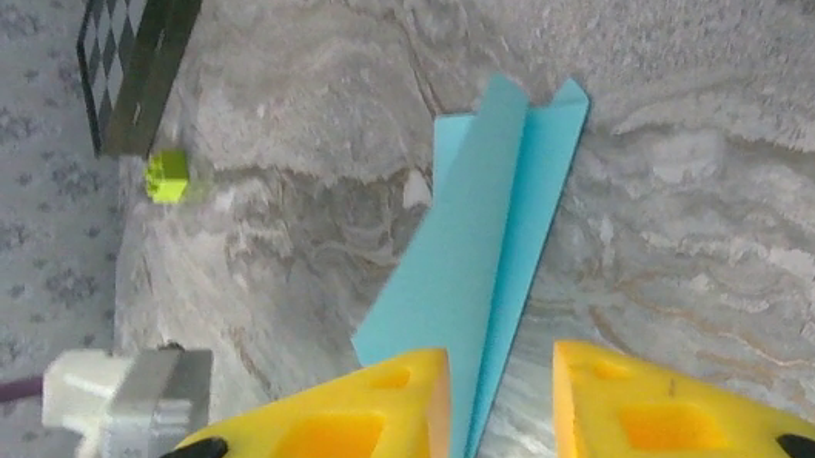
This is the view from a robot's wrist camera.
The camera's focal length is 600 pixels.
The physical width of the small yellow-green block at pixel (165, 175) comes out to 3.3 centimetres.
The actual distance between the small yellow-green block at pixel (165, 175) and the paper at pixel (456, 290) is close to 37.2 centimetres.
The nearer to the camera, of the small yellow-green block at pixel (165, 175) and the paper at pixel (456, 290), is the paper.
